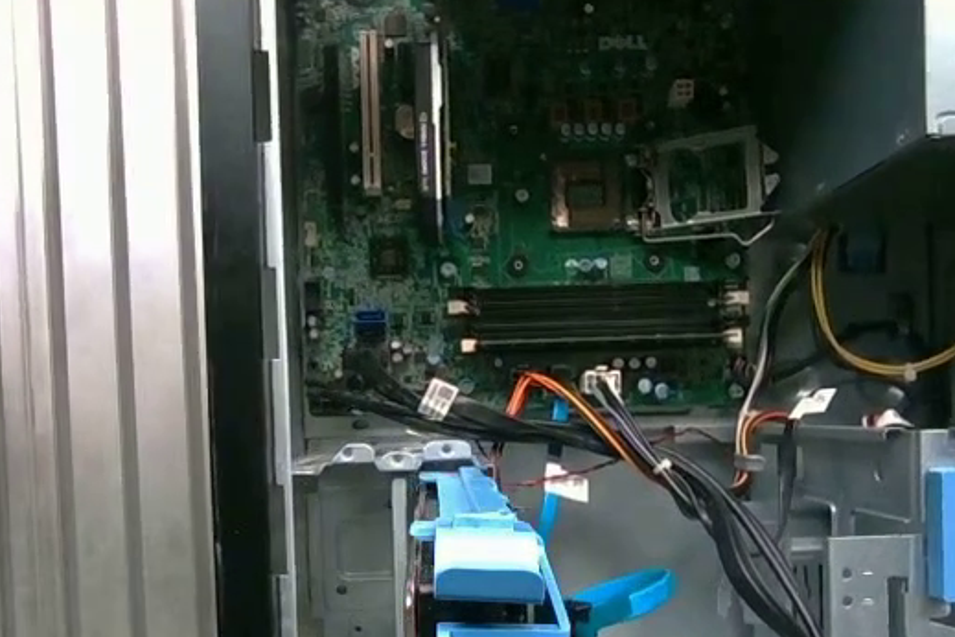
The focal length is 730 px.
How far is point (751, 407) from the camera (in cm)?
38.9
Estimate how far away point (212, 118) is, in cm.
24.8
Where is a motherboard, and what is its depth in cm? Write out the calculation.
Position in the image: (532, 164)
Edges: (299, 194), (766, 194)
Apparent size = 766 - 299 = 467 px
Real size ≈ 24.8 cm
Depth = focal length * real size / apparent size = 730 * 24.8 / 467 = 38.8 cm
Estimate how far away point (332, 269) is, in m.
0.404
